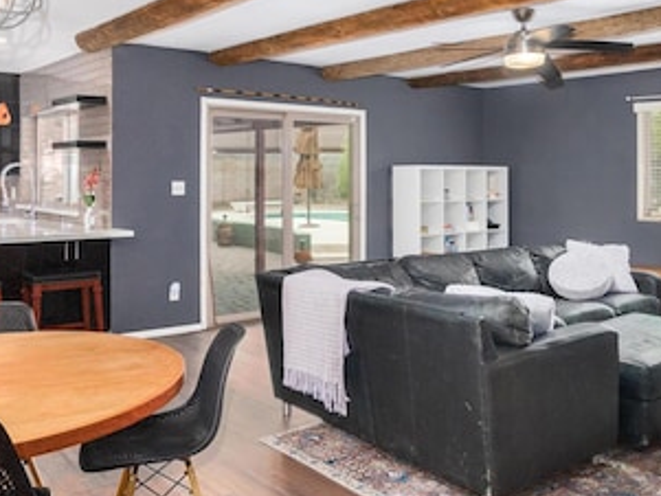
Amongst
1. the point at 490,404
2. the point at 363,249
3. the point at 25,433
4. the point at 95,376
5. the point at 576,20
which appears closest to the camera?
the point at 25,433

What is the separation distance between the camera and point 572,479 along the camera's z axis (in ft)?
11.0

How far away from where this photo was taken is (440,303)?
3.20 metres

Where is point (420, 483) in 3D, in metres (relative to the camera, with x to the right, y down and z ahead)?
(0.42, 1.06, 3.32)

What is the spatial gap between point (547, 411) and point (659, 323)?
66.2 inches

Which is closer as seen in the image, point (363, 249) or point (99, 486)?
point (99, 486)

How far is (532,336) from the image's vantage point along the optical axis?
10.6 feet

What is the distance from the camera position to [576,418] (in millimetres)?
3259

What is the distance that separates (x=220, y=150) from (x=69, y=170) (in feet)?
4.67

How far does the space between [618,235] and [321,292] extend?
4.79 meters

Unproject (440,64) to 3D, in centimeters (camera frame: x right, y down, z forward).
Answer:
(104, -174, 642)

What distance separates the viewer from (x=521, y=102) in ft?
26.6

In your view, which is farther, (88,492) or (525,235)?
(525,235)

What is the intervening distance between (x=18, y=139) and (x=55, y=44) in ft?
7.47

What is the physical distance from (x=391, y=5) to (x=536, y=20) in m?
1.19

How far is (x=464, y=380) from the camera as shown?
2967 mm

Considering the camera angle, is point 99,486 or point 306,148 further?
point 306,148

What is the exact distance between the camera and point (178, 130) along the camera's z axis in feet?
20.4

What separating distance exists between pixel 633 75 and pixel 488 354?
5.25 m

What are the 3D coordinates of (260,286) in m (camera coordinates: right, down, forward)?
(-0.41, 0.21, 4.18)

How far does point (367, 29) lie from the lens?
4.90m

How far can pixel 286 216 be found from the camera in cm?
697

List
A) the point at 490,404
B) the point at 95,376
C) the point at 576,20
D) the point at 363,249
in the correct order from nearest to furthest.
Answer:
the point at 95,376, the point at 490,404, the point at 576,20, the point at 363,249
